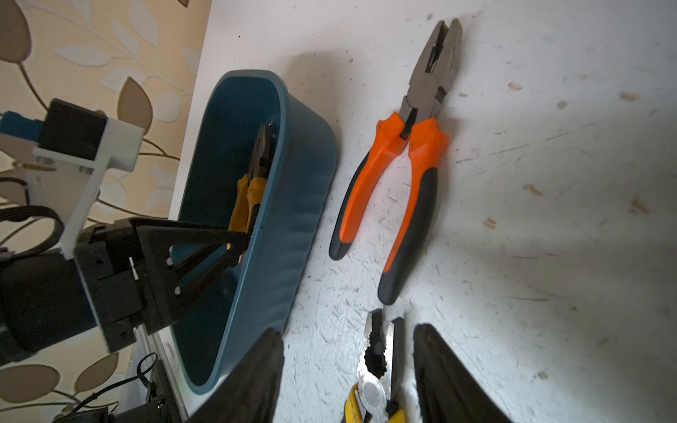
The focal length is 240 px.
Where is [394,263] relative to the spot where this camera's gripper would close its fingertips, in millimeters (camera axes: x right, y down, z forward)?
(30, -20, 45)

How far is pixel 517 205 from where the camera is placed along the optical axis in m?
0.120

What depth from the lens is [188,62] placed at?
56.1 cm

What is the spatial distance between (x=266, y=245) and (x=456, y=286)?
121 millimetres

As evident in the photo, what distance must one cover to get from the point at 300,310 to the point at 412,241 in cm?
13.0

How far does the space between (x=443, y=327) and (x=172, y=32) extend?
73.0cm

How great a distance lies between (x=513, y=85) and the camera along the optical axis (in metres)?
0.126

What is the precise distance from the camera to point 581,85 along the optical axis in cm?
10.9

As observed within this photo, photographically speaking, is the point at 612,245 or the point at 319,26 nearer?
the point at 612,245

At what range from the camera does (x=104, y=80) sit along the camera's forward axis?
1.557 ft

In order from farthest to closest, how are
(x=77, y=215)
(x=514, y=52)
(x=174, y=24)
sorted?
(x=174, y=24)
(x=77, y=215)
(x=514, y=52)

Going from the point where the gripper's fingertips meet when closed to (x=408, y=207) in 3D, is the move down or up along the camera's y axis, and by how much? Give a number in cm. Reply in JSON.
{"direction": "up", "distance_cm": 5.1}

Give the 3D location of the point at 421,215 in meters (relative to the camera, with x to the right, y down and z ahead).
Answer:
(0.044, 0.004, 0.134)

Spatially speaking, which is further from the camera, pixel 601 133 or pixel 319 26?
pixel 319 26

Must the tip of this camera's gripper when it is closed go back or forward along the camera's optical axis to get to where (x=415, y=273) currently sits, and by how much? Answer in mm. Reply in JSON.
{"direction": "forward", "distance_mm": 54}

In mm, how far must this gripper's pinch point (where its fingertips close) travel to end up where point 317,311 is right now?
112

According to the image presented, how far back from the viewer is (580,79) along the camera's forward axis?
0.110 metres

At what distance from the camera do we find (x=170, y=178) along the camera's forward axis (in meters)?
0.588

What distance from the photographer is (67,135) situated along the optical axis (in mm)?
154

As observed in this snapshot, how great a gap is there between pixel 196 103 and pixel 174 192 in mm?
201

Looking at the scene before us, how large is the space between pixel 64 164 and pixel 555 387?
29.9cm

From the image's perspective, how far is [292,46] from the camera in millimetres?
268

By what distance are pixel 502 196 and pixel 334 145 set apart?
122 millimetres

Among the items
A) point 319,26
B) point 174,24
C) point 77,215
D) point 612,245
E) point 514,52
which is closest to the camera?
point 612,245

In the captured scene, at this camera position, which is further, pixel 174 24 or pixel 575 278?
pixel 174 24

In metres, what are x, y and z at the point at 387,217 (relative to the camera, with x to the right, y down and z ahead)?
(0.031, 0.006, 0.167)

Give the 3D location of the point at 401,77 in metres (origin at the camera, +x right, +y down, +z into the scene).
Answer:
(0.043, -0.088, 0.171)
